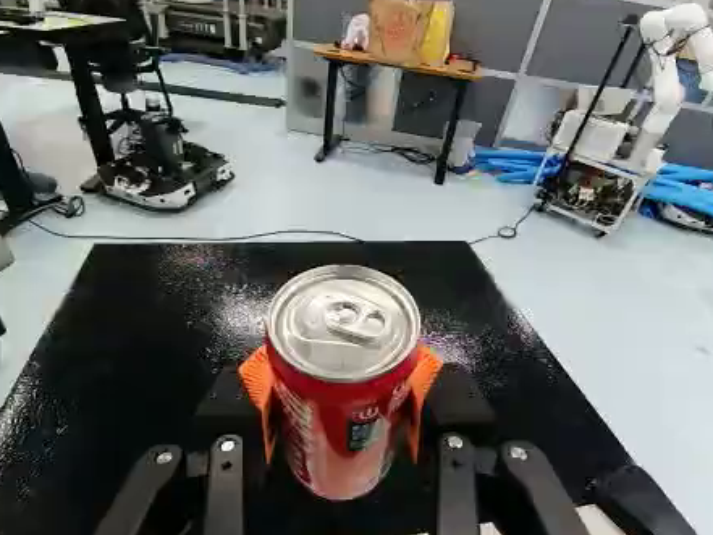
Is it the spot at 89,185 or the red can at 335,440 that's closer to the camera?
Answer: the red can at 335,440
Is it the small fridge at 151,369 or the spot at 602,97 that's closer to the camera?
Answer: the small fridge at 151,369
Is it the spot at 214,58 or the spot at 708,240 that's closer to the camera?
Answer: the spot at 708,240
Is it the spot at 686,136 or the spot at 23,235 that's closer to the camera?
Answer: the spot at 23,235
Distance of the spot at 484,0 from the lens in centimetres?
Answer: ~266 cm
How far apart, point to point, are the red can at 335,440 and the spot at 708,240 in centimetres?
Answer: ~355 cm
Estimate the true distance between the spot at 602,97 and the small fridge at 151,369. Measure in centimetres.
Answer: ~291 cm
